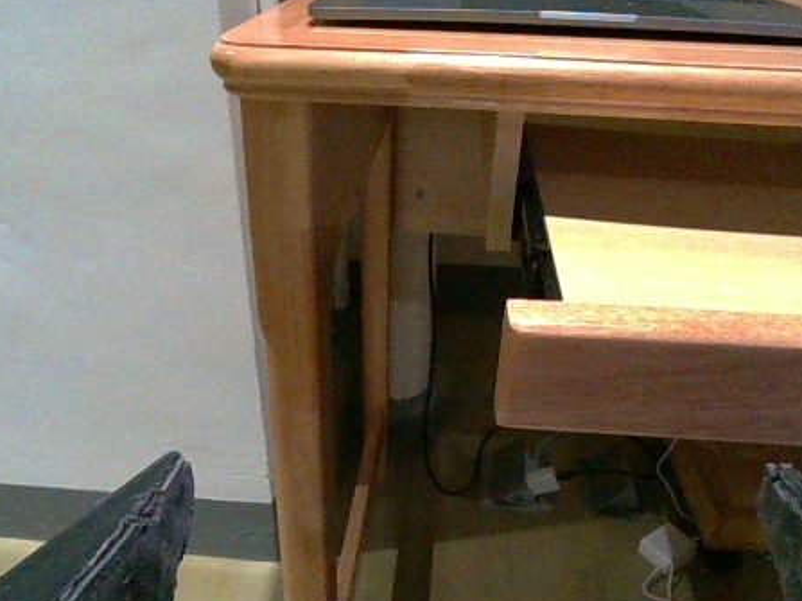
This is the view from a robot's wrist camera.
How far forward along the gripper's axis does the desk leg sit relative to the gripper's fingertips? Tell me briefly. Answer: The desk leg: 291 millimeters.
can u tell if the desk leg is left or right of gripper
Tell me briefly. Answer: Easy: left.
